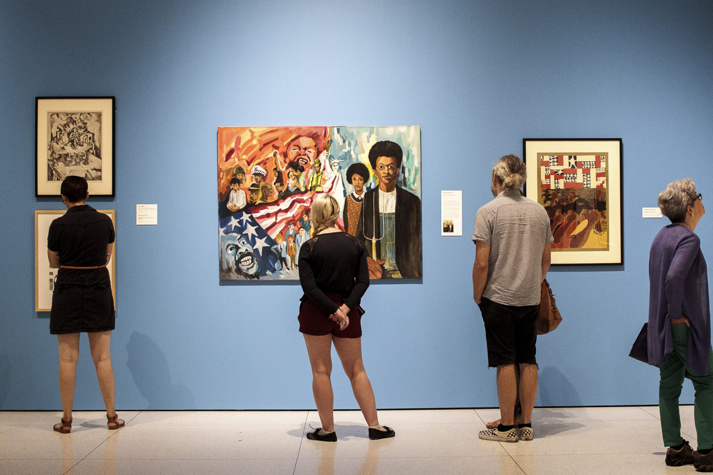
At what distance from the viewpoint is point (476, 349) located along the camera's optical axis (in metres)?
5.40

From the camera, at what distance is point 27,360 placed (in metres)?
5.44

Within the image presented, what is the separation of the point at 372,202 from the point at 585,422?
217 cm

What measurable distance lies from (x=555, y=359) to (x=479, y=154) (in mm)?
1664

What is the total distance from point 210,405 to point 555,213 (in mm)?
2975

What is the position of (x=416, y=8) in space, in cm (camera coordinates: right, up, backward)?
(46, 176, -543)

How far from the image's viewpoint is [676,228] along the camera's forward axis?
374 centimetres

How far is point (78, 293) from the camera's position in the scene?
189 inches

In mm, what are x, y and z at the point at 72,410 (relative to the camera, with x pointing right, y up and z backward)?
(-2084, -1271, -5346)

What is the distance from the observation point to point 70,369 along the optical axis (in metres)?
4.90

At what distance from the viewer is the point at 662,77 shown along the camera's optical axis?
540 cm

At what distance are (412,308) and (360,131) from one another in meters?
1.39

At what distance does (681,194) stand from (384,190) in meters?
2.23

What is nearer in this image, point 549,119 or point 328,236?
point 328,236

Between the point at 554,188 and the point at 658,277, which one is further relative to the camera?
the point at 554,188

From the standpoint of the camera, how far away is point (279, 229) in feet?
17.6

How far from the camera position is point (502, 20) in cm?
544

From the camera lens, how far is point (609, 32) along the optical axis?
5418 mm

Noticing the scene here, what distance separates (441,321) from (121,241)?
8.15ft

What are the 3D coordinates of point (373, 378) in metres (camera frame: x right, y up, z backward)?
(0.13, -1.06, -5.39)
